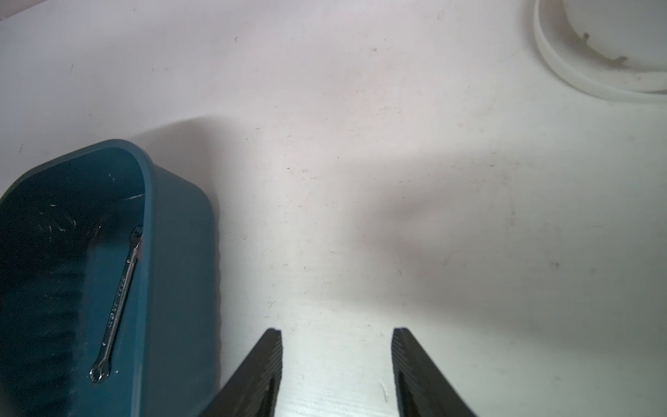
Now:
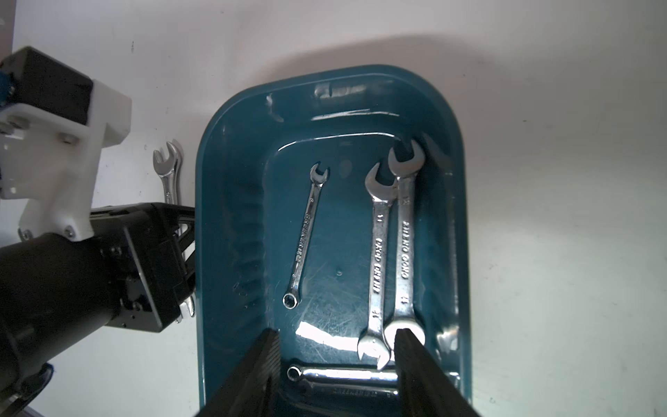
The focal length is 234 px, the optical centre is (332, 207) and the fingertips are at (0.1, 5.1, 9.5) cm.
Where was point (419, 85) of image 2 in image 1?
[133, 151]
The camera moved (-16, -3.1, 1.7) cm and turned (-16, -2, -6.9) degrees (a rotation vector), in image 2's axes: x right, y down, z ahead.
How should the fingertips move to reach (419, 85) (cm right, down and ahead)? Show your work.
Same point in image 1: (133, 151)
Lens distortion: small
Corrected for the turn = (133, 151) rotated by (16, 2, 6.9) degrees = (135, 51)
Disparity in x = 135 - 419 = -284 px
Pixels from centre = 135 - 332 = -197 px
Depth = (focal length × move right - pixels from centre × move ahead) / disparity = (234 × (-16) - (-197) × 1.7) / (-284) = (-3744 - (-334.9)) / (-284) = -3409.1 / (-284) = 12.0 cm
Right of the camera ≈ 4.5 cm
Down from the camera ≈ -5.8 cm
Offset = (right, down, depth) - fingertips = (4.5, -5.8, 12.0) - (0.1, 5.1, 9.5) = (4.4, -10.9, 2.5) cm
Between the fingers? no
